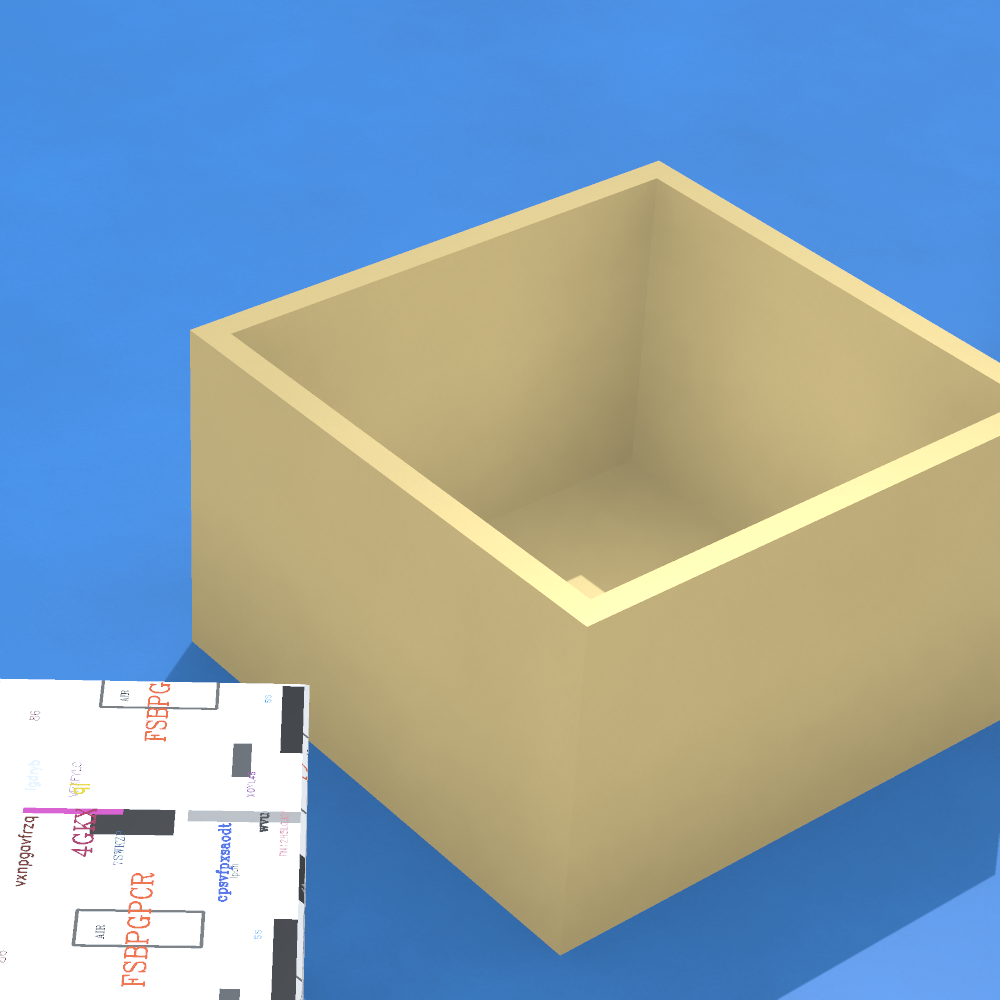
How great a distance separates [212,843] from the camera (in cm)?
45.2

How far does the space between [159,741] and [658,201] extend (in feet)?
0.611

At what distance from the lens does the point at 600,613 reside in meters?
0.488

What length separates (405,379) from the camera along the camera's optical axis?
0.587 metres

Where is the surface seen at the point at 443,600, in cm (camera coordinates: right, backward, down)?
(-0.9, -51.6, 1.7)

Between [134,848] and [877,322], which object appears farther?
[877,322]

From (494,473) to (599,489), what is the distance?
1.09 inches

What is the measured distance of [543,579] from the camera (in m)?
0.495

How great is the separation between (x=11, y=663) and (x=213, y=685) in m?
0.110

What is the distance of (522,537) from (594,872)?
114mm

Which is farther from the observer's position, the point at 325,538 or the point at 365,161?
the point at 365,161

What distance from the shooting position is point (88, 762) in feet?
1.528

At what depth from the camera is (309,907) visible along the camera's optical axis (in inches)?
20.90

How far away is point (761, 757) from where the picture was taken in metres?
0.536

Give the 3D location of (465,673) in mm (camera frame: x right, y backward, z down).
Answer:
(-6, -518, 29)

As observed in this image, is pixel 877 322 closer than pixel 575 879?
No

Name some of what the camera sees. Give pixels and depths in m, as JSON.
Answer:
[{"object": "bin", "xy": [609, 464], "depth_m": 0.639}]

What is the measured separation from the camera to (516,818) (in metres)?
0.520
